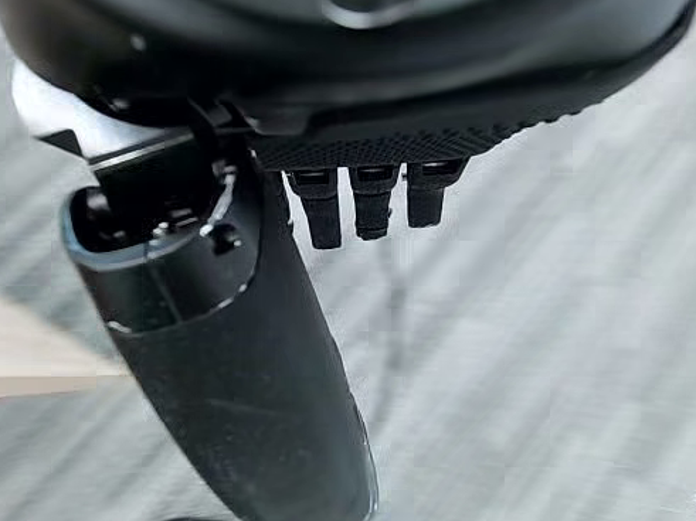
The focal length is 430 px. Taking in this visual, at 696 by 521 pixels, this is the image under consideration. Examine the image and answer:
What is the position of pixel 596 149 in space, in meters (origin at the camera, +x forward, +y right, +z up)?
(0.737, 0.402, 0.180)

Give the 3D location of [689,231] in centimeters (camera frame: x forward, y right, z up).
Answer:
(73.9, 55.3, 4.6)

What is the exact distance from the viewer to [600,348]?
659 mm

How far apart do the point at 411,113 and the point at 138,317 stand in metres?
0.050

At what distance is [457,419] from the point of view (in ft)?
1.950

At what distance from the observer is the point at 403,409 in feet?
1.911

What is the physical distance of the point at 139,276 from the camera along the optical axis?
6.0 centimetres

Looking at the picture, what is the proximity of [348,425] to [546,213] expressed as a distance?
2.215 ft

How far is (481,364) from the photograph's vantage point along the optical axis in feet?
2.026

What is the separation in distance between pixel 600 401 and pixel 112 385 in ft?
2.203

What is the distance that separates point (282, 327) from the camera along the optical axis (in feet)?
0.251

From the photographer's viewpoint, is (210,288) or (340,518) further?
(340,518)

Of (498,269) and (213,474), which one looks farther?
(498,269)

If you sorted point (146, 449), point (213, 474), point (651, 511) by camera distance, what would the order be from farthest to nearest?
1. point (651, 511)
2. point (146, 449)
3. point (213, 474)

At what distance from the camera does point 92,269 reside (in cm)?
6.0

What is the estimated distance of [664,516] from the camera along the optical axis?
0.620 m

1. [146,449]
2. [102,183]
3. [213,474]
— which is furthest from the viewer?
[146,449]

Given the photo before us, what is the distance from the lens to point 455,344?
2.022 feet

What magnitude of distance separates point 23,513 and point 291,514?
0.579m

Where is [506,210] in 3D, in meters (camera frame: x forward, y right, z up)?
(0.680, 0.242, 0.076)

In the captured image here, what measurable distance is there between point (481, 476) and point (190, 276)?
2.072 ft

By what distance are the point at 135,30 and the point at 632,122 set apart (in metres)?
0.898
